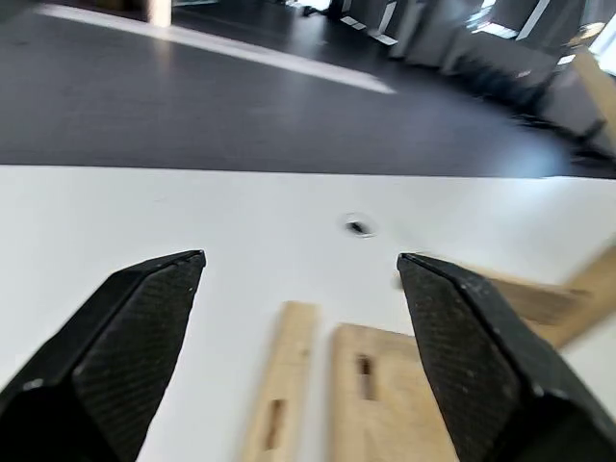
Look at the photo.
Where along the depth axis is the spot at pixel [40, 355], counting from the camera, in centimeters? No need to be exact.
Estimated at 5cm.
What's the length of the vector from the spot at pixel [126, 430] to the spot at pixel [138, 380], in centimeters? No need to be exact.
Roughly 1cm.
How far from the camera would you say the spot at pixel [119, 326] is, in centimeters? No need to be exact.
Depth: 6cm.
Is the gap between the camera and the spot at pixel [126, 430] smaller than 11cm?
yep
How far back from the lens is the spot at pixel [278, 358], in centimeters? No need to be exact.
The spot at pixel [278, 358] sits about 22cm away.
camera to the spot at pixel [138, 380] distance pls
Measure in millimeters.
Maybe 65mm.
